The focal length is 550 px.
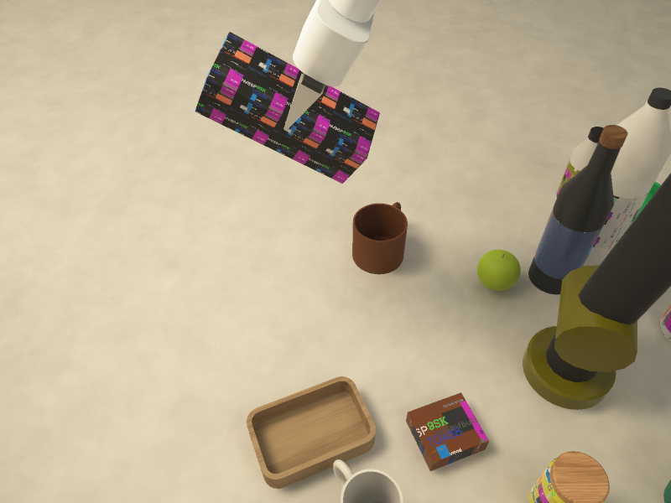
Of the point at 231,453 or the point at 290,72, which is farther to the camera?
the point at 231,453

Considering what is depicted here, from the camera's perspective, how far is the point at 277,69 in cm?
62.7

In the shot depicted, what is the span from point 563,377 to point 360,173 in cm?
55.8

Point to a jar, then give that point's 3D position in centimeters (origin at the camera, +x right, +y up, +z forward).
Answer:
(571,481), at (26.4, -25.7, 62.0)

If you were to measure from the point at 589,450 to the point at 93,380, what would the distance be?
71.2 centimetres

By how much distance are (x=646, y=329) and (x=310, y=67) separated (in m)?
0.68

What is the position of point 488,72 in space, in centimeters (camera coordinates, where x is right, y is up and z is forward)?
(38.4, 44.9, 139.0)

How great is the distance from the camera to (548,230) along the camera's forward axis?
862 mm

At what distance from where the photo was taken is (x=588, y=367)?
0.72 m

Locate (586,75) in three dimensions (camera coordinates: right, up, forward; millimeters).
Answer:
(623, 436, 1376)

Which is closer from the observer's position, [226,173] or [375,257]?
[375,257]

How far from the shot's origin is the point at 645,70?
54.66 inches

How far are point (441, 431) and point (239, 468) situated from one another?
0.27 m

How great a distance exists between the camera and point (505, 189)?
1101mm

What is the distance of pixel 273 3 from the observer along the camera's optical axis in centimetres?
165.9

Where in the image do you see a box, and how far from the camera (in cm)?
(263,108), 60.6 cm

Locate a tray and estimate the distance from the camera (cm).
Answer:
(310,431), 76.8 cm

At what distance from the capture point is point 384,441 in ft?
2.50

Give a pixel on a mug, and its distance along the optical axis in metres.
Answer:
[366,485], 0.672 metres

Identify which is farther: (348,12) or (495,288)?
(495,288)

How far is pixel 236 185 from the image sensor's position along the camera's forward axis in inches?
43.91
